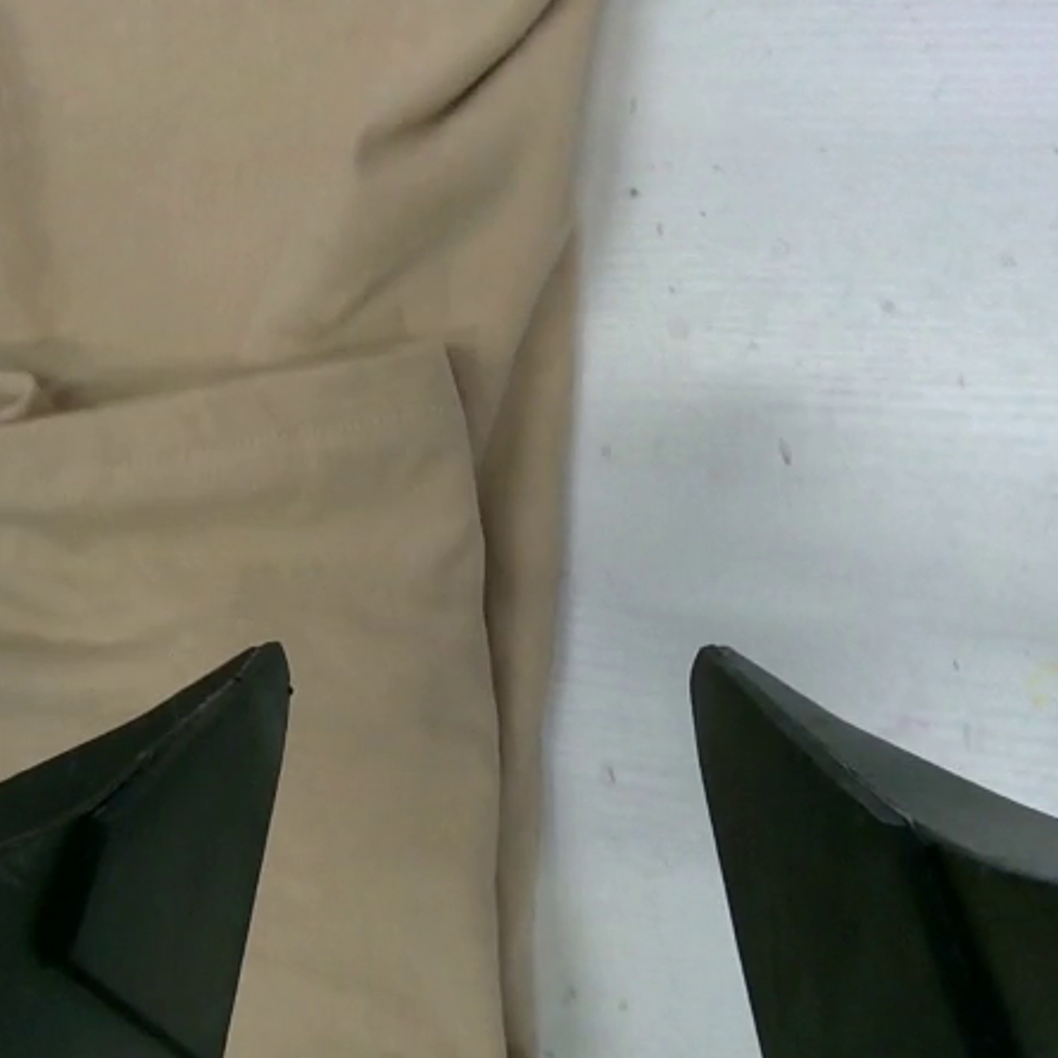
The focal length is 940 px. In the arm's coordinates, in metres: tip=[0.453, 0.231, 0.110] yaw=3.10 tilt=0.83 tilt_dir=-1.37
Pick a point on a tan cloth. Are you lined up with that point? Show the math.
Tan cloth: at (79, 250)
Where the gripper would land if it went straight down: (584, 600)
Error right in the picture ~ -0.139 m
Error up in the picture ~ 0.094 m
Picture right, in the arm's axes = (cos(yaw), sin(yaw)) = (cos(3.10), sin(3.10)) = (-0.999, 0.042)
Picture up, in the arm's axes = (-sin(yaw), cos(yaw)) = (-0.042, -0.999)
Move = error right * picture right + error up * picture up = -0.139 * (-0.999, 0.042) + 0.094 * (-0.042, -0.999) = (0.135, -0.100) m
New position = tip + move = (0.453, 0.231) + (0.135, -0.100) = (0.588, 0.131) m
Length of the move = sqrt(0.135**2 + (-0.100)**2) = 0.168 m
Lined up (within 0.02 m)? 0.168 >= 0.02, so no
